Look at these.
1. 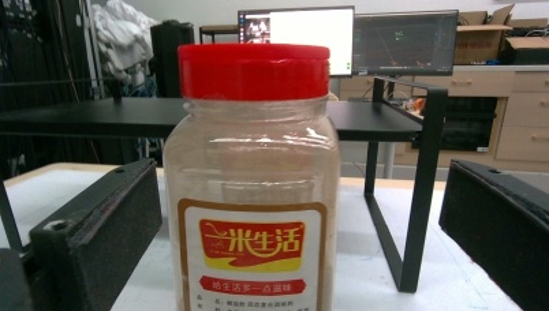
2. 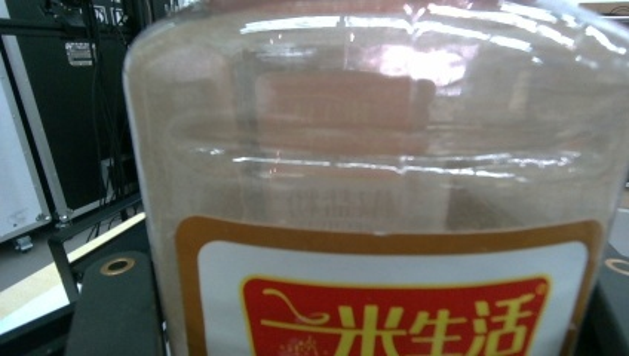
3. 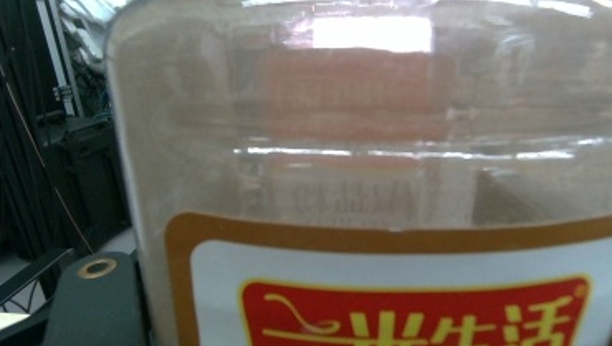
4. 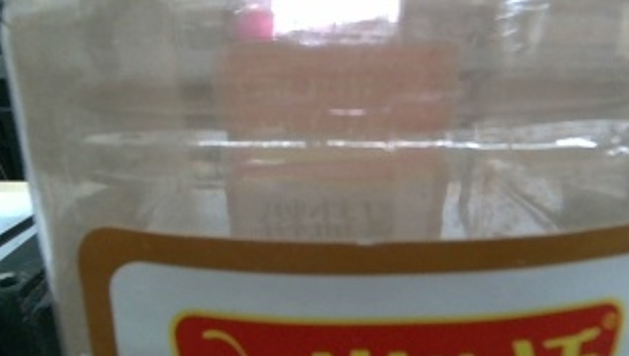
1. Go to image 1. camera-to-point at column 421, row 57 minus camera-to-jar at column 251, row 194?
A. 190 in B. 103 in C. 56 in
C
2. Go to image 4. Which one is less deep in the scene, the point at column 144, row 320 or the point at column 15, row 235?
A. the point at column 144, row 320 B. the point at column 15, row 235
A
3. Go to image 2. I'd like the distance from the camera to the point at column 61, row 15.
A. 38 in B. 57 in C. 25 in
A
